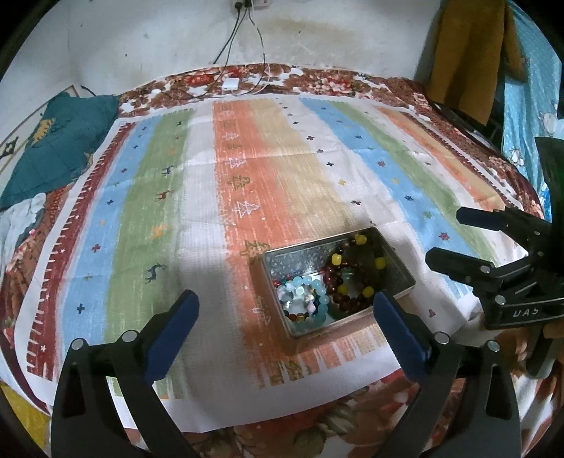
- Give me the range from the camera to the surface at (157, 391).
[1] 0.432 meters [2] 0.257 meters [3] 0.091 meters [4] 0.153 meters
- [4] 0.153 meters
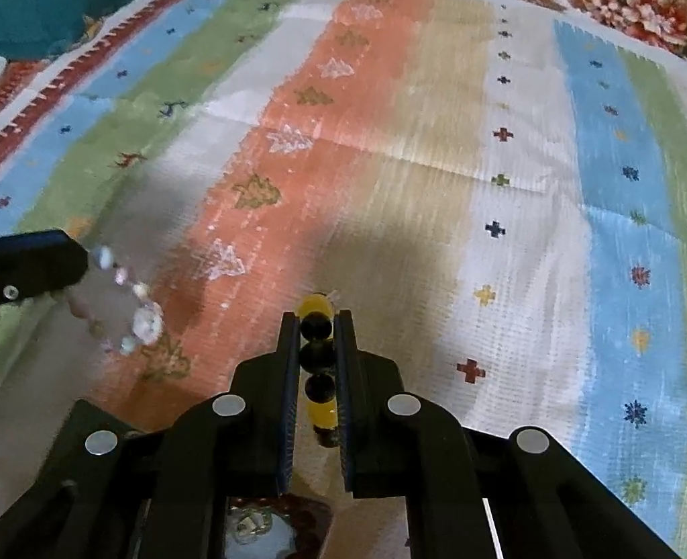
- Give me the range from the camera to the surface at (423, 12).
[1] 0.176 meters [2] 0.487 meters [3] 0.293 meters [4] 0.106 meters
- [2] 0.487 meters
